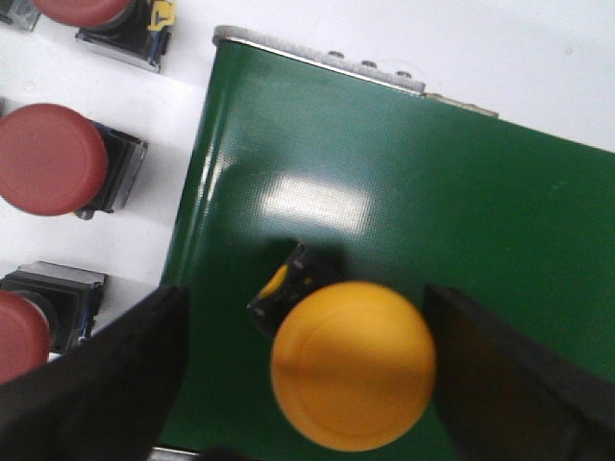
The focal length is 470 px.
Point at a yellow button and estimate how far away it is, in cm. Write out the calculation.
Position in the image: (353, 355)
Opposite edges: (271, 366), (434, 366)
Size in the image = 434 - 271 = 163 px
True size: about 3.8 cm
Depth = focal length * true size / size in the image = 470 * 3.8 / 163 = 11.0 cm
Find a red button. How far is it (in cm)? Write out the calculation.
Position in the image: (52, 148)
Opposite edges: (53, 105), (53, 214)
Size in the image = 214 - 105 = 109 px
True size: about 3.7 cm
Depth = focal length * true size / size in the image = 470 * 3.7 / 109 = 16.0 cm
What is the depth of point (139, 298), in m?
0.240
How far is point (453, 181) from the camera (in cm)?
18.5
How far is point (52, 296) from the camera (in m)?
0.195
